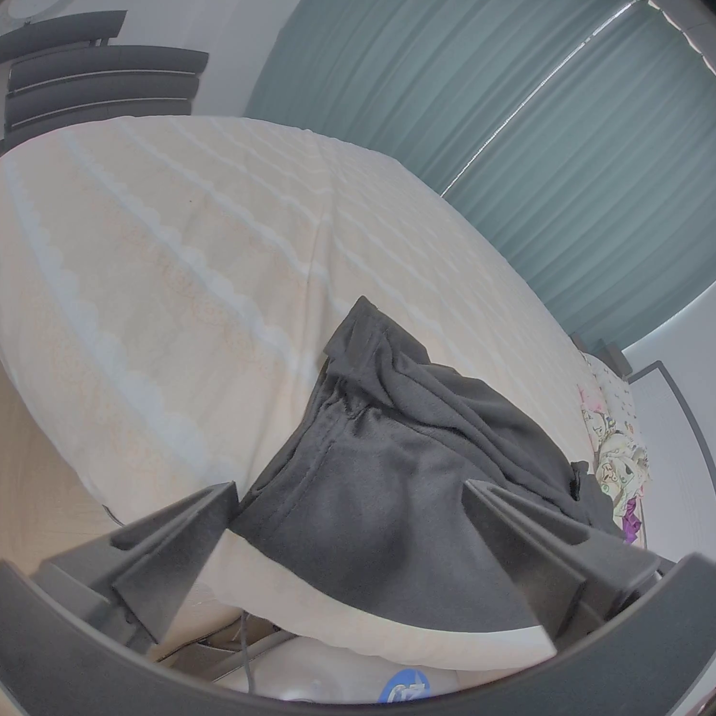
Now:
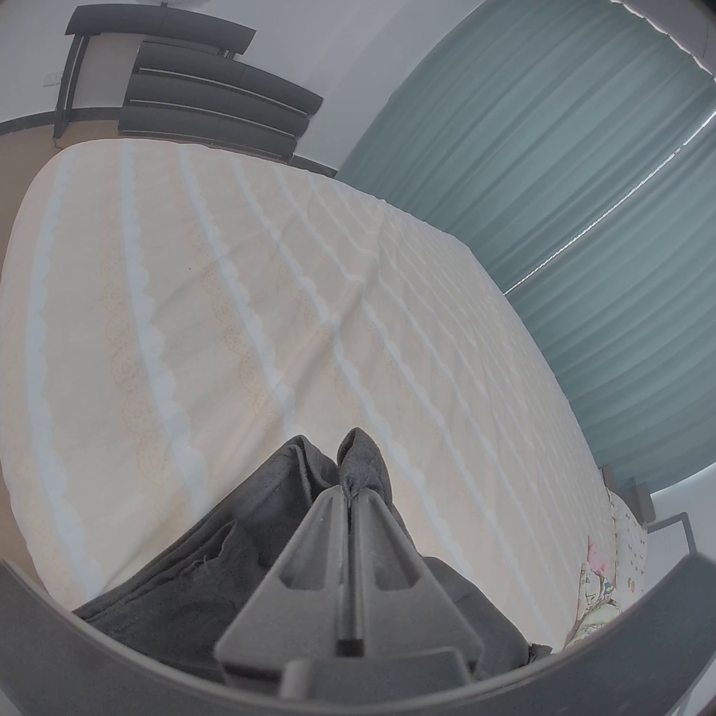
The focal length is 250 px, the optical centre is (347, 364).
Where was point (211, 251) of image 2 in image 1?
[199, 187]
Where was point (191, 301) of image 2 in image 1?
[208, 223]
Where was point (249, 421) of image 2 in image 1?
[303, 298]
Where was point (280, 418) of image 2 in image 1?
[326, 291]
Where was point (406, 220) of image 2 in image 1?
[335, 143]
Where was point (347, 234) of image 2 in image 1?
[296, 160]
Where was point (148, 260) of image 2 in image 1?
[149, 202]
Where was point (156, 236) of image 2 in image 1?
[143, 185]
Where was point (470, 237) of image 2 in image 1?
[394, 151]
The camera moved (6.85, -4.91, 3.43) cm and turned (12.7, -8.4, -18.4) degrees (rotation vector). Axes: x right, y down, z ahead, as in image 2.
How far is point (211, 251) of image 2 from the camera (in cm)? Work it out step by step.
Match in image 1: (199, 187)
Lens distortion: too large to triangulate
Estimated depth ≈ 20.2 cm
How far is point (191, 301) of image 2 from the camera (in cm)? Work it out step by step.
Match in image 1: (208, 223)
Lens distortion: too large to triangulate
Estimated depth ≈ 16.8 cm
